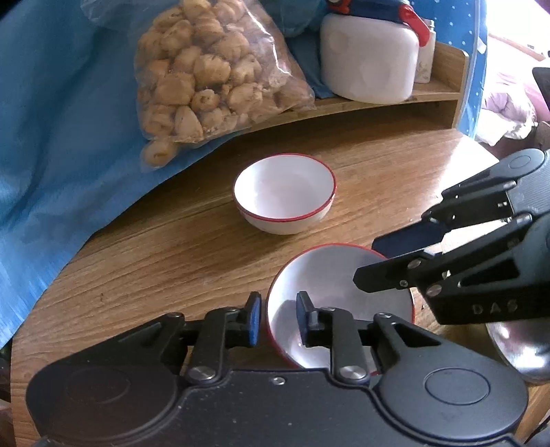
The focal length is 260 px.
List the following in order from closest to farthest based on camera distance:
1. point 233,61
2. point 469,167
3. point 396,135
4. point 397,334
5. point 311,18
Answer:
point 397,334 < point 233,61 < point 311,18 < point 469,167 < point 396,135

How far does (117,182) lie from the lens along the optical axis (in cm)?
21.1

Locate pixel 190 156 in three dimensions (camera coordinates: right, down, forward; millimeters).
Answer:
(-77, -71, 212)

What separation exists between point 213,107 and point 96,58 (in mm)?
181

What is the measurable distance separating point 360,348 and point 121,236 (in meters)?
0.27

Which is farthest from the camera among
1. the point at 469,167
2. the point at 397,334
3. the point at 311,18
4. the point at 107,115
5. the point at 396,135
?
the point at 396,135

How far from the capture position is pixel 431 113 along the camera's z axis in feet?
1.17

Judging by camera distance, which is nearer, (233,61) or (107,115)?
(233,61)

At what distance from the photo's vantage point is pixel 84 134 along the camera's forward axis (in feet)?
0.71

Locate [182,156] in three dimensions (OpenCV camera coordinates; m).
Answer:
(-0.083, -0.070, 0.206)

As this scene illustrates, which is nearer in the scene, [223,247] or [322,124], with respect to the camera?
[223,247]

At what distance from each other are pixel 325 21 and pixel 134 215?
304 millimetres

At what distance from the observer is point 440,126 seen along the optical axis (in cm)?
34.0

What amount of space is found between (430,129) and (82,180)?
480mm

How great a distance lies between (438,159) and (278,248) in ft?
0.81

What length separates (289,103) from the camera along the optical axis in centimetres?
20.8

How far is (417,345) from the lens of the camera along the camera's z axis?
74 millimetres

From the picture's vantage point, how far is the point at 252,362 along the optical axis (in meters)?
0.16

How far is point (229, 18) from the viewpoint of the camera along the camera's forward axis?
14.8 cm

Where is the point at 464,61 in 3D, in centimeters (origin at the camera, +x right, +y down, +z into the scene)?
(28.2, -26.5, 23.9)

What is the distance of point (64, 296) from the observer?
0.20 meters

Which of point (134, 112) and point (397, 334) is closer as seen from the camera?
point (397, 334)

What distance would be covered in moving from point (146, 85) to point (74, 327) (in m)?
0.23
